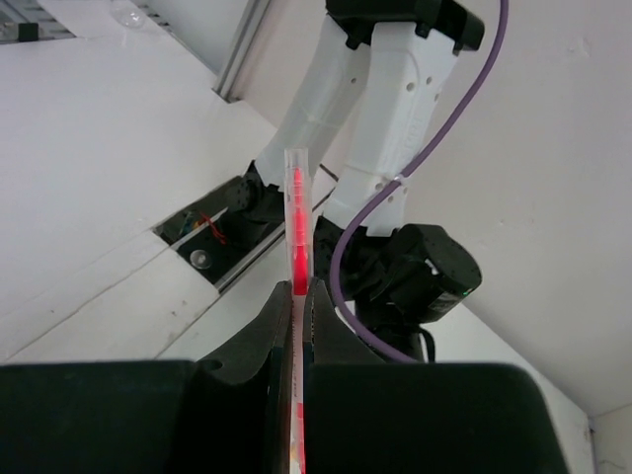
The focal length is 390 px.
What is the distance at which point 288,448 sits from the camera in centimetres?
8.4

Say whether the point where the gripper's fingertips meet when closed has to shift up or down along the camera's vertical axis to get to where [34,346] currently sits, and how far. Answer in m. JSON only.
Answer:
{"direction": "down", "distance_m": 0.085}

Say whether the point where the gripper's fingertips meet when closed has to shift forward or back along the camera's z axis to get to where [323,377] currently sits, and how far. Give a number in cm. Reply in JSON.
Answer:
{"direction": "back", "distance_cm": 11.6}

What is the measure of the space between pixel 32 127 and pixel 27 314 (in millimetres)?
279

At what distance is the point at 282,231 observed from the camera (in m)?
0.654

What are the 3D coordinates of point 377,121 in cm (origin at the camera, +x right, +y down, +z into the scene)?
(5.1, -10.0, 33.2)

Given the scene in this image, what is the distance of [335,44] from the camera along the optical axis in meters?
0.371

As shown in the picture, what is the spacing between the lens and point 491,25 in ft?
1.876

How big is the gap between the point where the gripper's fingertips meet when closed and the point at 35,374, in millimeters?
117

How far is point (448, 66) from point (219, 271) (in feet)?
1.237

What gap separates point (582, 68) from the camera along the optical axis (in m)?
0.556

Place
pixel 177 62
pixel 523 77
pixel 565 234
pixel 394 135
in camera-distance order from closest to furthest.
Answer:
pixel 394 135 → pixel 523 77 → pixel 565 234 → pixel 177 62

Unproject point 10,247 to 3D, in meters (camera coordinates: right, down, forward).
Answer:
(-0.335, 0.008, 0.420)

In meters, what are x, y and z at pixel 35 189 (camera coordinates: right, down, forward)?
(-0.347, -0.062, 0.474)

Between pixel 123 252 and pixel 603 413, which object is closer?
pixel 123 252

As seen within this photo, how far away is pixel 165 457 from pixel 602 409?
3.418 ft

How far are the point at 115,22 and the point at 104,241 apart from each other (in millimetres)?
526

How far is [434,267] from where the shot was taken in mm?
283

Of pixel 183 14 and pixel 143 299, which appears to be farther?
pixel 183 14

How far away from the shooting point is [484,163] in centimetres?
67.7

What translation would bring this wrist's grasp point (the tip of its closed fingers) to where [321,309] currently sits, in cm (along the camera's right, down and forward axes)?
(0.6, 0.1, -3.8)

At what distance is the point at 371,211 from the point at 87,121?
1.587 feet

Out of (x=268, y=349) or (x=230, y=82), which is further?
(x=230, y=82)

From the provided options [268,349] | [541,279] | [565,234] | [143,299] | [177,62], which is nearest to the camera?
[268,349]

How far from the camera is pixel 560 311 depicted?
747 mm

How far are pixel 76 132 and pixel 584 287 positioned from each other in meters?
0.882

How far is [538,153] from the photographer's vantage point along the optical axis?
0.633 meters
